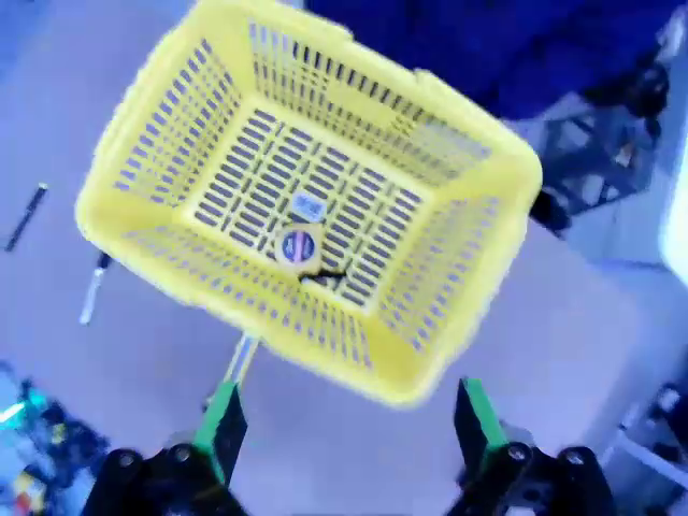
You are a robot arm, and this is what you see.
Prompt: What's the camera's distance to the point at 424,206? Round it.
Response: 49 cm or so.

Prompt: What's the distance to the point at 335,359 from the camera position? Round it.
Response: That's 31 cm.

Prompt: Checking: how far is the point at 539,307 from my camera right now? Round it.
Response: Maybe 52 cm.

